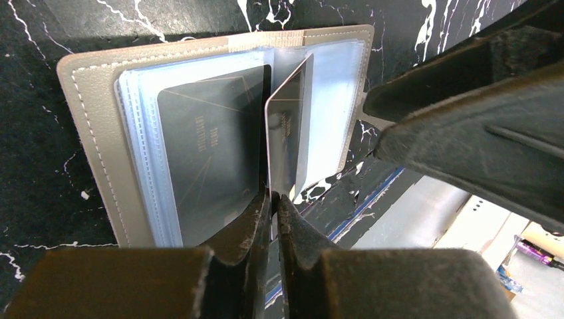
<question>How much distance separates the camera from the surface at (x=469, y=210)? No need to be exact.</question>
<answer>About 27 inches</answer>
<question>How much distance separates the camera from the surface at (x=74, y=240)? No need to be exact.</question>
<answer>About 5 inches</answer>
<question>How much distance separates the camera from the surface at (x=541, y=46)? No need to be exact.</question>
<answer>About 4 inches</answer>
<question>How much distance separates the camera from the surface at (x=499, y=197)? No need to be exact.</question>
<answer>About 4 inches</answer>
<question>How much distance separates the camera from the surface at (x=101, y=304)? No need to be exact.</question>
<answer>About 1 inch</answer>
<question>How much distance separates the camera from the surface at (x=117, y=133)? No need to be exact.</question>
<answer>About 4 inches</answer>
